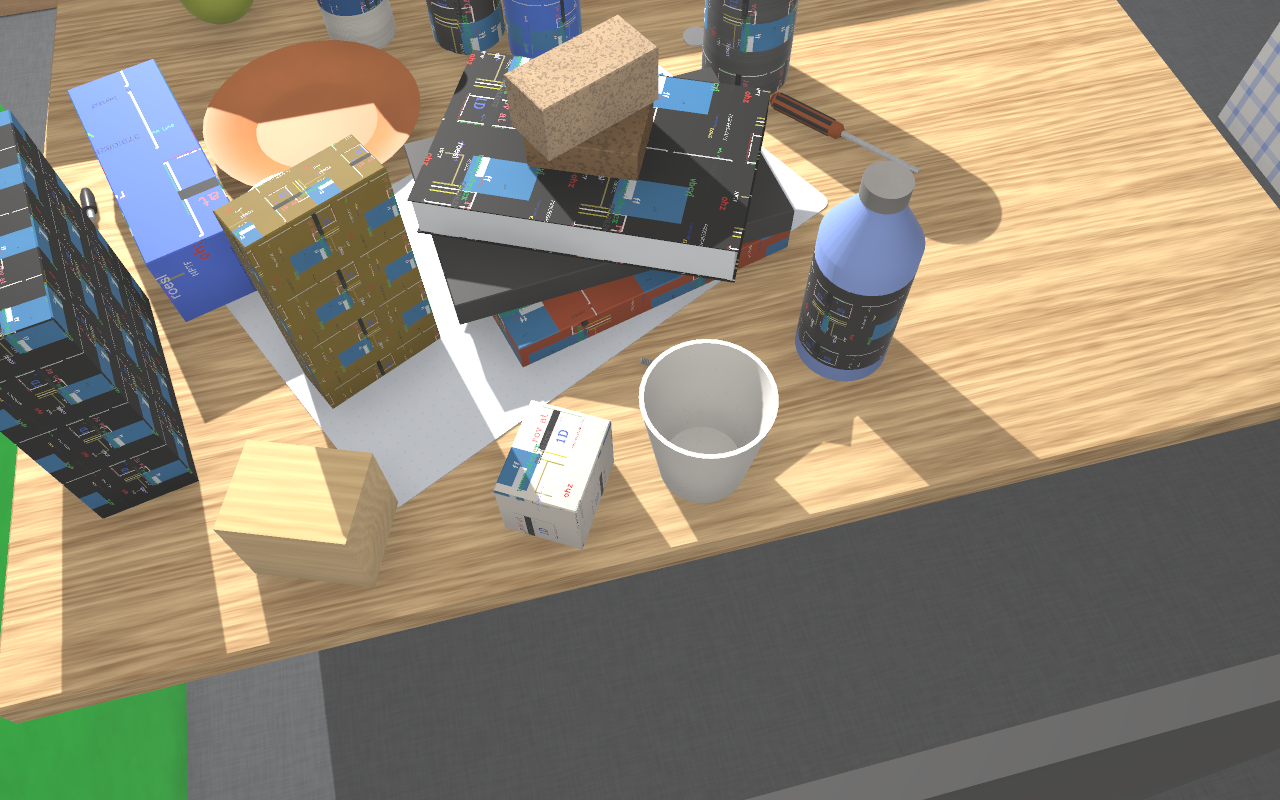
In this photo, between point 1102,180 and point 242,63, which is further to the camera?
point 242,63

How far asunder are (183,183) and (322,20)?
27.8 centimetres

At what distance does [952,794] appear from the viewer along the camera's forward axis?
466 mm

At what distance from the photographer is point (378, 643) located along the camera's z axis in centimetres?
129.9

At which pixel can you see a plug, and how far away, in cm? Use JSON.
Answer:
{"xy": [88, 203], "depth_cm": 77.0}

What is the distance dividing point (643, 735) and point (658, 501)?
0.691m

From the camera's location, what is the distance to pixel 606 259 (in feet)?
2.250

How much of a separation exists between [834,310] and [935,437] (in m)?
0.119

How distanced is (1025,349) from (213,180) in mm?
597

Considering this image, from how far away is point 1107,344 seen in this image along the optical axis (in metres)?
0.704

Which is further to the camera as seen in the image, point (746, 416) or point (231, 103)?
point (231, 103)

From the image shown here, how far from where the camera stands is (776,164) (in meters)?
0.797

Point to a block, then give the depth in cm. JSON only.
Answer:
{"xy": [308, 513], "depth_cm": 56.4}

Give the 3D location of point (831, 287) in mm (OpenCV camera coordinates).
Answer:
(121, -71, 614)

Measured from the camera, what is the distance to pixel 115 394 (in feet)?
1.823

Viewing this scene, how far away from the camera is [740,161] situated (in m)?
0.688

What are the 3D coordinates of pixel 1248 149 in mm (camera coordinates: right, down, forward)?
(1080, -445, 1730)

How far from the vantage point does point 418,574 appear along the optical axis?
24.37 inches

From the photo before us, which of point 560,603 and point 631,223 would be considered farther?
point 560,603
